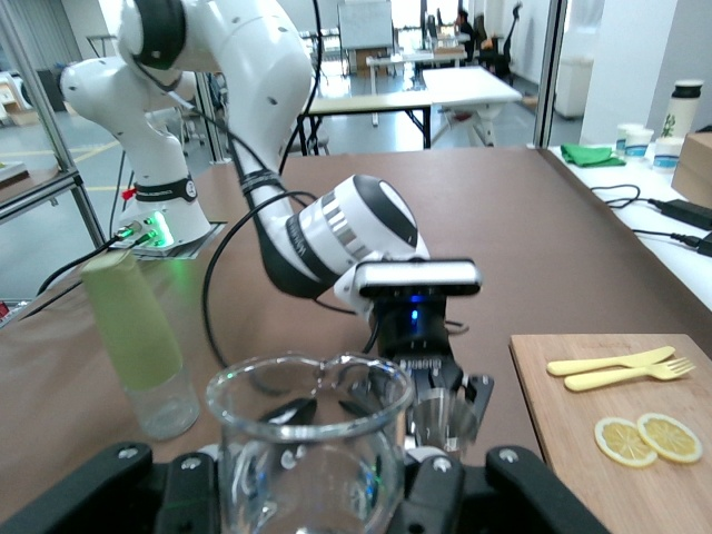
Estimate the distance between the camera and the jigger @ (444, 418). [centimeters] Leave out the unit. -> 30
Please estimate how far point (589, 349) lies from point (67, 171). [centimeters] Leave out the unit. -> 191
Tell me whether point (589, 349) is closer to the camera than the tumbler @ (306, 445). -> no
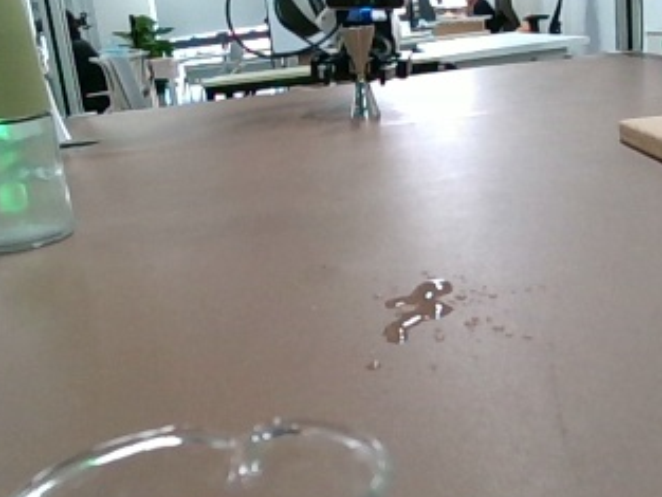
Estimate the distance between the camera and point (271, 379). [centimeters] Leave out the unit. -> 29
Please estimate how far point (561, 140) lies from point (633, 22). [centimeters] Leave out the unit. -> 106
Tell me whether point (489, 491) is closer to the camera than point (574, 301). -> yes
